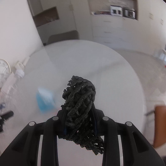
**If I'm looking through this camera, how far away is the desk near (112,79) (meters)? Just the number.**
0.39

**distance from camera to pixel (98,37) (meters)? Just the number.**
1.81

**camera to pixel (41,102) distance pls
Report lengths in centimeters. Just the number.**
32

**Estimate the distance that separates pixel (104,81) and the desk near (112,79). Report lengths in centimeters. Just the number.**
5

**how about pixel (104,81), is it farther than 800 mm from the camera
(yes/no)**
no

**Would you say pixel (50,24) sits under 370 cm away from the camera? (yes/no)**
yes

